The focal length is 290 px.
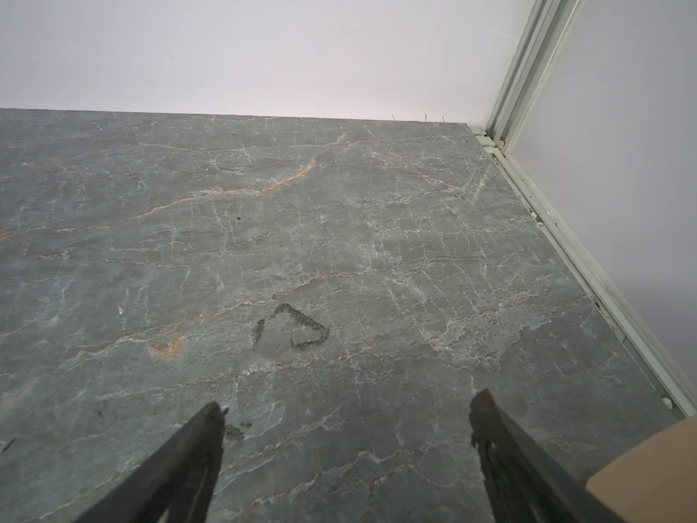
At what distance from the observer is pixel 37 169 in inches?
11.10

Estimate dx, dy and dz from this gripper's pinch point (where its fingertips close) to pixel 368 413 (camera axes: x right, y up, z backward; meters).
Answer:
(0.012, -0.032, -0.071)

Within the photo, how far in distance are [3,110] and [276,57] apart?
0.33 meters

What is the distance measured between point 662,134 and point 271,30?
0.39m

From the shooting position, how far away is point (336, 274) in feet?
0.74

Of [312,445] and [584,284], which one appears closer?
[312,445]

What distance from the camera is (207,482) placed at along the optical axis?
8.6cm

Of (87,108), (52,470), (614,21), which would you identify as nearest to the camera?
(52,470)

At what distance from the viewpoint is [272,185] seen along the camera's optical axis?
0.951 ft

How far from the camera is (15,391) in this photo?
16.4cm

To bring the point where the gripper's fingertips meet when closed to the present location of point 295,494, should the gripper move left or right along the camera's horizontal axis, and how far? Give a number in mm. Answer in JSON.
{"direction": "left", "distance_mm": 25}

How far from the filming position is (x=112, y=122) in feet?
1.13

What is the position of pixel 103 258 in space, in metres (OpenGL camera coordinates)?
(-0.184, 0.002, -0.222)

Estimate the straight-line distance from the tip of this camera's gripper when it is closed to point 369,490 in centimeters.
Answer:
7.6

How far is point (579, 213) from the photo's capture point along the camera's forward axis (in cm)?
28.6

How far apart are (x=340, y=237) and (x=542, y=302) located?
0.16 m

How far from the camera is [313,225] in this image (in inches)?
10.13

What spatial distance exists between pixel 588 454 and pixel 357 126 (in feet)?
1.19

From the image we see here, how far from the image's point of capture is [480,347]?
0.20 m

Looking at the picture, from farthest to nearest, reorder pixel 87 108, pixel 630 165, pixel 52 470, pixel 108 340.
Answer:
pixel 87 108, pixel 630 165, pixel 108 340, pixel 52 470

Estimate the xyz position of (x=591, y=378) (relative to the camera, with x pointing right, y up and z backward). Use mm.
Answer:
(155, -70, -187)

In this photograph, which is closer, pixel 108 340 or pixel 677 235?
pixel 108 340

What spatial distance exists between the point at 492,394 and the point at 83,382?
0.24 meters

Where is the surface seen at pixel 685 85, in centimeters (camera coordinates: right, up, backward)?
(25.6, 12.6, -21.6)

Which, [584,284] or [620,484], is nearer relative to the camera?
[620,484]

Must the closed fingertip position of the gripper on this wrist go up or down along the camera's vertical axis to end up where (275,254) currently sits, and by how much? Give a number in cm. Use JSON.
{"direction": "up", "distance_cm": 5.3}
